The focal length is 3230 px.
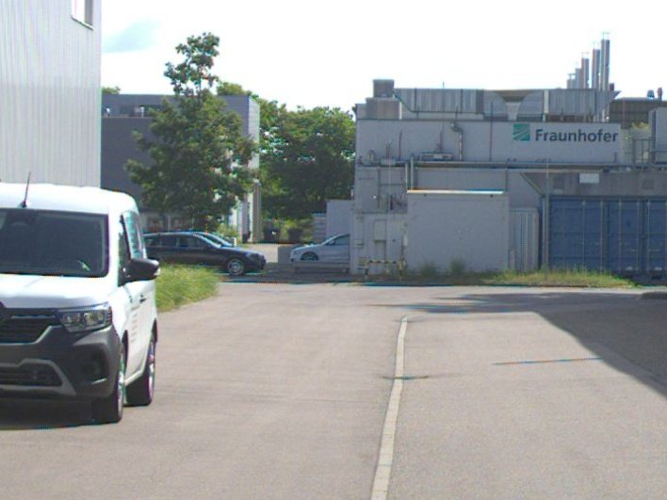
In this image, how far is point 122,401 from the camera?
2435 centimetres

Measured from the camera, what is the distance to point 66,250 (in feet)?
86.0

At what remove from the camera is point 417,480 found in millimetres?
20064

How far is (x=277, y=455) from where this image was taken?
21705 millimetres

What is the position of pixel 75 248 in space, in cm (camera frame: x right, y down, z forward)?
(-208, -2, 2618)

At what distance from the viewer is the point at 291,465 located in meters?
21.0

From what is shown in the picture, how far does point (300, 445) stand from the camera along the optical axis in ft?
74.4

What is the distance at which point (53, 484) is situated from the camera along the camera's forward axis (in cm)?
1897

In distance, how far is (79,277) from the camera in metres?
24.4

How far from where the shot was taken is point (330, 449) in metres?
22.3
